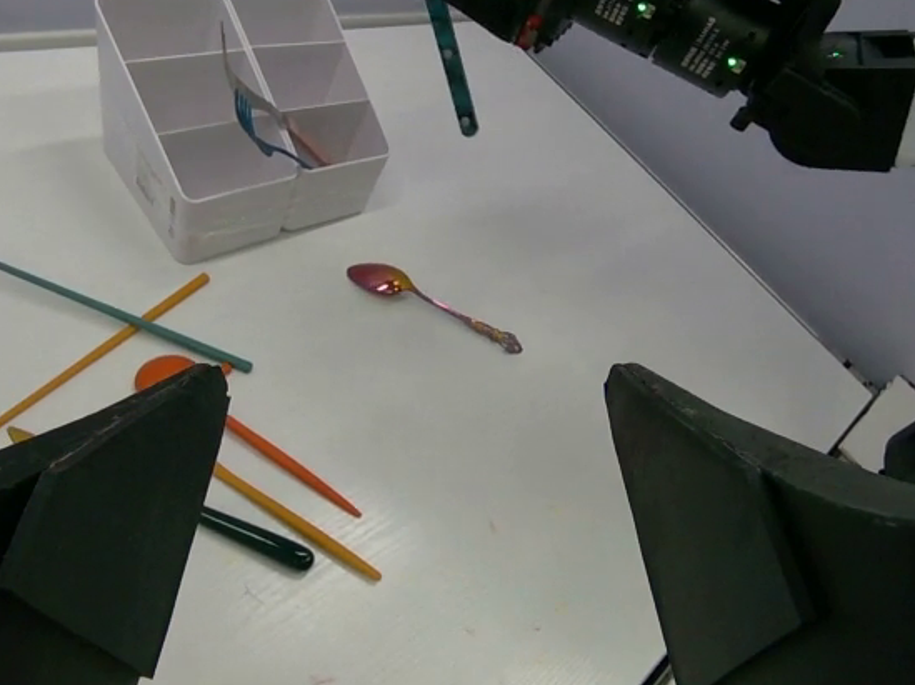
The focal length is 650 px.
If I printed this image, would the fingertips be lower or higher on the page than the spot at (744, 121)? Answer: lower
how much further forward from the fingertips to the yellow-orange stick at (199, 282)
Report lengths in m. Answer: roughly 0.236 meters
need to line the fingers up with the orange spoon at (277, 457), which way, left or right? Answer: left
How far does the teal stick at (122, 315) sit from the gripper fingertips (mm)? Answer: roughly 360 millimeters
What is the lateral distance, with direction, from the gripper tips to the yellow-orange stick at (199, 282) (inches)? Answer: left by 6.8 inches
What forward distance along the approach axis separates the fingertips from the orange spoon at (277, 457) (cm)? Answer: roughly 10.9 centimeters
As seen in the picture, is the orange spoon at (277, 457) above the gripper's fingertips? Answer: no
